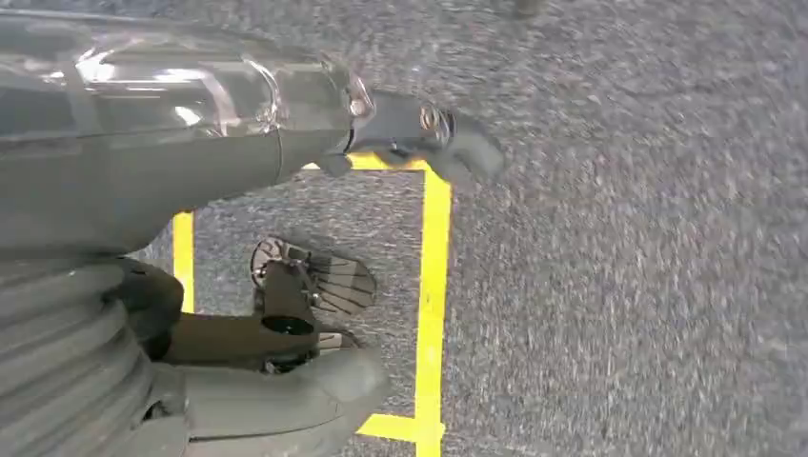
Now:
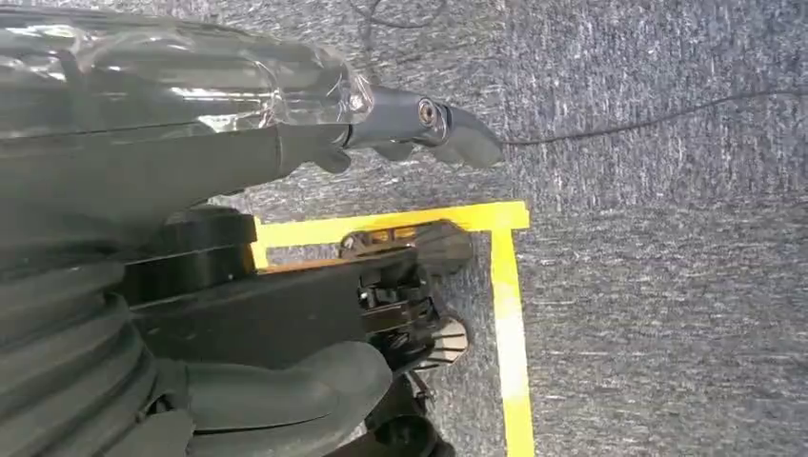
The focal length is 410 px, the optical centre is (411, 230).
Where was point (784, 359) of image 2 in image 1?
out of view
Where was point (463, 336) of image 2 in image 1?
hidden
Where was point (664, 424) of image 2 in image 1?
out of view
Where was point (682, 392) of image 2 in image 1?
out of view
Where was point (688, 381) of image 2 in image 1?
out of view
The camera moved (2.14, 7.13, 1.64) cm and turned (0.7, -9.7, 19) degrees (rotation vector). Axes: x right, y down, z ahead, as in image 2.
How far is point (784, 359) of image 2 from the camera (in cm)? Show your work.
Same point in image 1: out of view, so can't triangulate
Depth: about 48.7 cm
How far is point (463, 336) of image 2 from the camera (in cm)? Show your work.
Same point in image 1: hidden, so can't triangulate
Depth: about 56.6 cm
